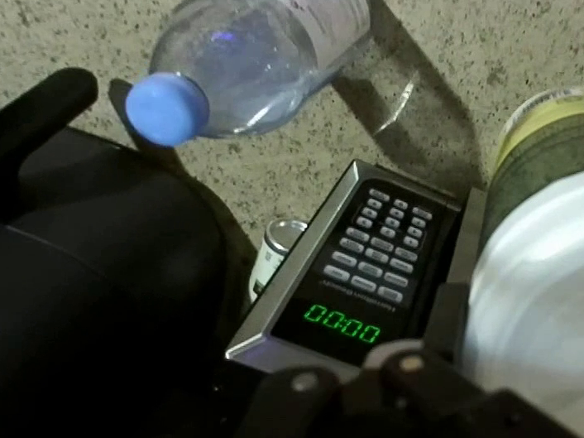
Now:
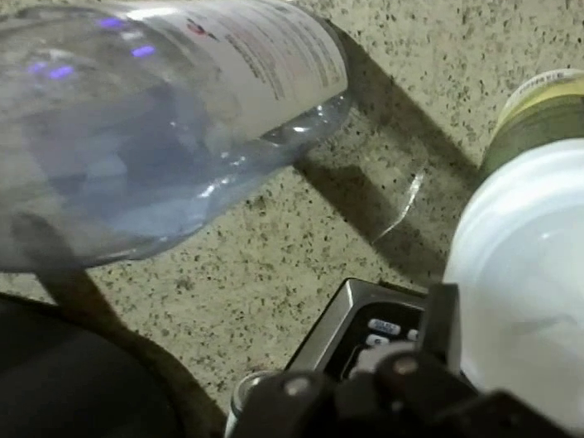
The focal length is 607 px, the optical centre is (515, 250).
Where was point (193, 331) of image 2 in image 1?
[237, 182]
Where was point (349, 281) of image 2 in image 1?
[355, 161]
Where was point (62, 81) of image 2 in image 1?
[229, 42]
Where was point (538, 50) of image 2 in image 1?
[504, 17]
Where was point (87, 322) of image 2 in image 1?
[163, 166]
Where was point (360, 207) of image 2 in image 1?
[368, 109]
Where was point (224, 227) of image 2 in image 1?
hidden
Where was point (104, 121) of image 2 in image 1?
[250, 64]
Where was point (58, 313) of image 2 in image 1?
[141, 157]
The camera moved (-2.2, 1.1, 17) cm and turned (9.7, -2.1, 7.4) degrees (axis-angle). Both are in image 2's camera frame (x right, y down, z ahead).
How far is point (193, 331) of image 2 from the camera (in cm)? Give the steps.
Match in image 1: (237, 182)
Lens distortion: small
With the camera's turn undone = (237, 182) rotated by (-9.7, 2.1, -7.4) degrees = (264, 319)
Shift in x = 264 − 193 = 71 px
Pixels from centre = 264 − 515 = -251 px
Depth = (focal length × move right − pixels from centre × move ahead) / shift = (607 × (-2.2) − (-251) × 17) / 71 = (-1335.4 − (-4267)) / 71 = 2931.6 / 71 = 41.3 cm
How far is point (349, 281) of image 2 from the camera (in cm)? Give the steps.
Match in image 1: (355, 161)
Lens distortion: small
With the camera's turn undone = (355, 161) rotated by (-9.7, 2.1, -7.4) degrees = (376, 284)
Shift in x = 376 − 349 = 27 px
Pixels from centre = 376 − 515 = -139 px
Depth = (focal length × move right − pixels from centre × move ahead) / shift = (607 × (-2.2) − (-139) × 17) / 27 = (-1335.4 − (-2363)) / 27 = 1027.6 / 27 = 38.1 cm
